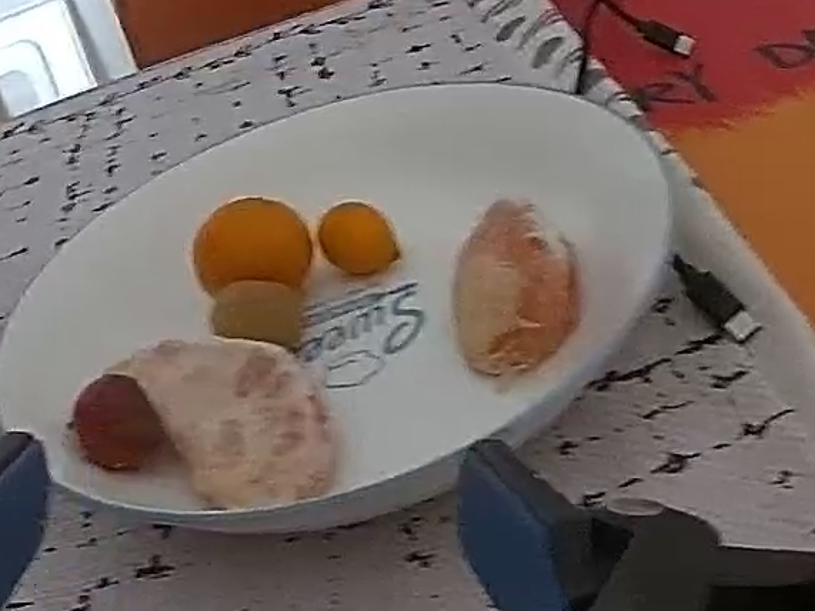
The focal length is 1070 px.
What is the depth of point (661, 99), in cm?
40.8
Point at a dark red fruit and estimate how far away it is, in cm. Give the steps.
Position in the image: (116, 420)
Edge pixels: (90, 384), (139, 469)
Size in the image = sqrt((139 - 90)^2 + (469 - 384)^2) = 98 px
Physical size ≈ 2.7 cm
Depth = focal length * physical size / size in the image = 1070 * 2.7 / 98 = 29.5 cm
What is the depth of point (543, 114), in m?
0.343
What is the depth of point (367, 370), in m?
0.311
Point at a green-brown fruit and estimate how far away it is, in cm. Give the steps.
Position in the image: (256, 316)
Edge pixels: (211, 302), (303, 320)
Size in the image = sqrt((303 - 211)^2 + (320 - 302)^2) = 94 px
Physical size ≈ 2.9 cm
Depth = focal length * physical size / size in the image = 1070 * 2.9 / 94 = 33.0 cm
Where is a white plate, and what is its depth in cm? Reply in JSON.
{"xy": [530, 146], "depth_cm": 34.3}
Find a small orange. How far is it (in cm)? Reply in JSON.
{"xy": [356, 239], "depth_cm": 34.6}
